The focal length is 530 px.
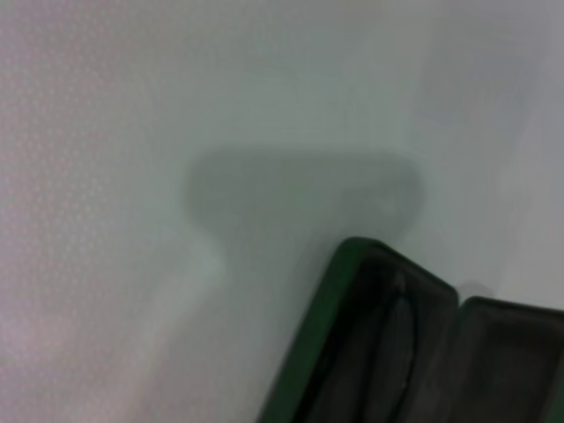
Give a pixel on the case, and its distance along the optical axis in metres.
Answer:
(308, 353), 0.214 metres

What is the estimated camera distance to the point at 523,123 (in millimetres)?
266

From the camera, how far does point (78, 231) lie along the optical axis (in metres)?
0.178

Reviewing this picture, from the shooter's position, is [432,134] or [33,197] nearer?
[33,197]

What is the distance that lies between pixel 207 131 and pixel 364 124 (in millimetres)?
69

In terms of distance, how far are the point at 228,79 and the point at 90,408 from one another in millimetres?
126

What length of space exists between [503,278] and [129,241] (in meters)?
0.185

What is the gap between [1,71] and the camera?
16.3cm

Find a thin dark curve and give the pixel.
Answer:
[415, 338]

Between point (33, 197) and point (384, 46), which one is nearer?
point (33, 197)

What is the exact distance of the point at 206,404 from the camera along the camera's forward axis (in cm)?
20.6

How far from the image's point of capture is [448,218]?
9.86 inches

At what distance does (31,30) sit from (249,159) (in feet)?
0.271

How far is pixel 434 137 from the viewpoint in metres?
0.242

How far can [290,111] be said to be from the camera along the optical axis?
0.685 ft

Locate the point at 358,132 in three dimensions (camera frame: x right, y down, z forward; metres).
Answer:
(0.029, -0.034, 0.224)

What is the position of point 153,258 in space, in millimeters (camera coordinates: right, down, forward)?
(-48, 16, 191)

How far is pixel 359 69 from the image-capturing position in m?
0.222

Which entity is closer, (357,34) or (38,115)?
(38,115)
